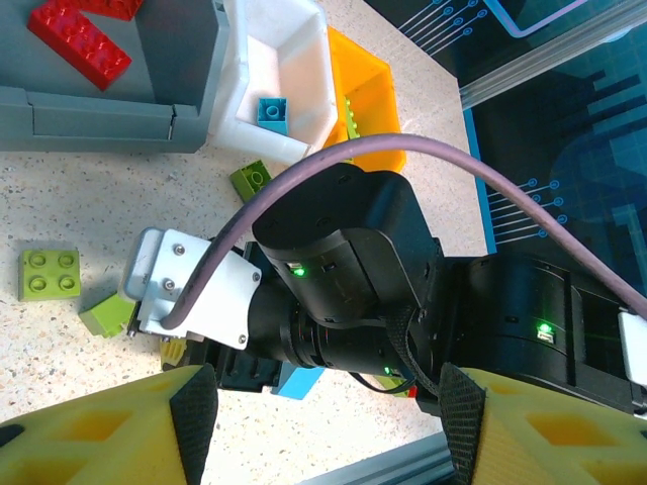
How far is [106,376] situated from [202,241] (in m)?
0.141

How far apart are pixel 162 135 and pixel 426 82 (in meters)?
0.626

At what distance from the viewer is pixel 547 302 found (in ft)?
0.578

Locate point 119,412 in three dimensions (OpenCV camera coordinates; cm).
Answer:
(-3.6, 3.0, 6.9)

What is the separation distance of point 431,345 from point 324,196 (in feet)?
0.282

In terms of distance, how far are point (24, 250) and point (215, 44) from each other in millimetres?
190

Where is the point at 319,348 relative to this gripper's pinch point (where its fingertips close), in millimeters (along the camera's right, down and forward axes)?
(-3, 26, 132)

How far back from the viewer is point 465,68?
866 mm

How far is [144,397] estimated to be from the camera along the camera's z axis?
0.236ft

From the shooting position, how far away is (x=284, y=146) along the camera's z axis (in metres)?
0.403

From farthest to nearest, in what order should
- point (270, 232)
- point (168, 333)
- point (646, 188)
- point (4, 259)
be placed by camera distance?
point (646, 188), point (4, 259), point (168, 333), point (270, 232)

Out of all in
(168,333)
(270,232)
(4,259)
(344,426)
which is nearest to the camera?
(270,232)

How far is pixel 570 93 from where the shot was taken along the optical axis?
78.7cm

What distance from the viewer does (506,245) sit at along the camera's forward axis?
83.8cm

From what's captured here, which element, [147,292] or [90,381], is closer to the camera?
[147,292]

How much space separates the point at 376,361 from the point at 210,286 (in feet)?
0.327

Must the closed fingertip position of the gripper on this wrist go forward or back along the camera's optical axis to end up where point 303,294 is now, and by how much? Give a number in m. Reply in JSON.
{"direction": "forward", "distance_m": 0.087}

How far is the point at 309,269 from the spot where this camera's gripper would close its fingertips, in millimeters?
75

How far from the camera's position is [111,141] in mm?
280

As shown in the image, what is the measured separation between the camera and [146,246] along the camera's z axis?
21.0 centimetres

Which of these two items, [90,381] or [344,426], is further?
[344,426]

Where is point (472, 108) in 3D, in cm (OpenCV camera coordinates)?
(36.0, -32.2, 94.4)

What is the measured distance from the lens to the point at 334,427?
415 mm

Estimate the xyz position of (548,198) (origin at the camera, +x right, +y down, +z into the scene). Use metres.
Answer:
(0.455, -0.088, 0.790)

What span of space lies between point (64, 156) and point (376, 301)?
0.266m

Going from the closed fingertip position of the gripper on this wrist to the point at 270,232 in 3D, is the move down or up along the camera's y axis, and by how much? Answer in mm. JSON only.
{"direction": "up", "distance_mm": 38}
